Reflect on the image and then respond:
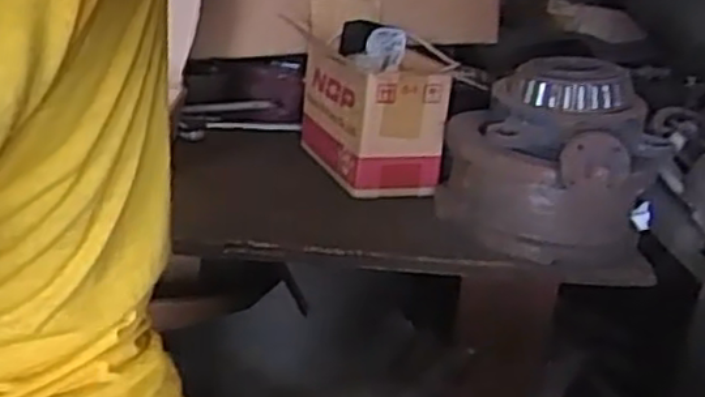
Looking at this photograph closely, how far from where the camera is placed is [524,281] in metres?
0.937

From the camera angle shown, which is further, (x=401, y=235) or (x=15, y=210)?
(x=401, y=235)

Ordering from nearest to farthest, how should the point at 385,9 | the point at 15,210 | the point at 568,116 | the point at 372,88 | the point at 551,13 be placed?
1. the point at 15,210
2. the point at 568,116
3. the point at 372,88
4. the point at 385,9
5. the point at 551,13

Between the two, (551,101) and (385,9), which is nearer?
(551,101)

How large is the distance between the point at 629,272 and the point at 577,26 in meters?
0.730

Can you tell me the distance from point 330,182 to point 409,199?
0.120m

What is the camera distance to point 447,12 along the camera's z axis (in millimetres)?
1179

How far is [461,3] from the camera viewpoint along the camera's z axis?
1.179m

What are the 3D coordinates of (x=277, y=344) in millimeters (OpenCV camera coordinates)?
(-129, 251, 1559)

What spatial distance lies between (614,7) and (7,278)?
1369 mm

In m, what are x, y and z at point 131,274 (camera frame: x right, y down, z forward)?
(-0.083, 0.029, 0.336)

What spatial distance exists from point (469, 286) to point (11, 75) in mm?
792

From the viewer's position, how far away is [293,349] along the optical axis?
5.035ft

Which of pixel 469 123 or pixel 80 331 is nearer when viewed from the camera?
pixel 80 331

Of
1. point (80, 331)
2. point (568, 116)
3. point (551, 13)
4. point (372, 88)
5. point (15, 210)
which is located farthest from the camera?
point (551, 13)

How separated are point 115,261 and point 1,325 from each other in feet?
0.153

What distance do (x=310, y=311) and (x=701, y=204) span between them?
2.461ft

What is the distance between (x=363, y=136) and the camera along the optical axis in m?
1.003

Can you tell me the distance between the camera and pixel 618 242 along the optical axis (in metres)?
0.957

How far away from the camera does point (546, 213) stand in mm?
903

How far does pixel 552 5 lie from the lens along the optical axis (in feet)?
5.171

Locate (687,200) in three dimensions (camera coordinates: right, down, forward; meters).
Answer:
(0.342, 0.002, 0.952)

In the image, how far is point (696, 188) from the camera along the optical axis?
942 mm
